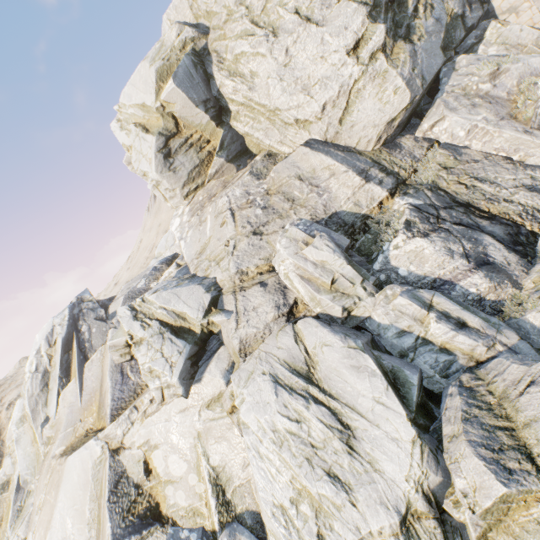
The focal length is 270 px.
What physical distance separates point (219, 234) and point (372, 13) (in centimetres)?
1152

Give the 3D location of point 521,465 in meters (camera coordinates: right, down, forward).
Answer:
(4.02, 3.13, 4.32)

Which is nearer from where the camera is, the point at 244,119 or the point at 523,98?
the point at 523,98

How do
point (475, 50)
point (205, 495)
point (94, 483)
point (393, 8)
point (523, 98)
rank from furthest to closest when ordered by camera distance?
point (475, 50) → point (393, 8) → point (523, 98) → point (94, 483) → point (205, 495)

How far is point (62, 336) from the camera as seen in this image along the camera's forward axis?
1508 centimetres

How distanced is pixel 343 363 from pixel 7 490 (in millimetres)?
18617

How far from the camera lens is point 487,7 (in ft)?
44.2

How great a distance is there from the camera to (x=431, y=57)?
39.0ft

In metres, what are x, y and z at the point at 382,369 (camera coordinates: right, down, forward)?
(2.86, 2.54, 6.87)

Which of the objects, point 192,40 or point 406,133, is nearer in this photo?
point 406,133

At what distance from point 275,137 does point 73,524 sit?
18307mm

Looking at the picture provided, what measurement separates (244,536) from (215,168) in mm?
15968

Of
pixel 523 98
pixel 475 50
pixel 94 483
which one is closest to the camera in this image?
pixel 94 483

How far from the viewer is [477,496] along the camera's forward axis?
4.34m

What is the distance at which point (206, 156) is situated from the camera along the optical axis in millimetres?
16922

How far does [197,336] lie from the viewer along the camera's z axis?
11.0m

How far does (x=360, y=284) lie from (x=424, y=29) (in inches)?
477

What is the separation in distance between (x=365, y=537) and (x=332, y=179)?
1137 cm

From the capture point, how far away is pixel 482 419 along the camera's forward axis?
203 inches

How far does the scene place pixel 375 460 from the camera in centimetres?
587

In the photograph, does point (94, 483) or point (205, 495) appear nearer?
point (205, 495)

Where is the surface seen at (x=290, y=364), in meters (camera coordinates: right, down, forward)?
(0.65, 3.00, 8.54)

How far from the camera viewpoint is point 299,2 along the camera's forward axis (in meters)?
12.1
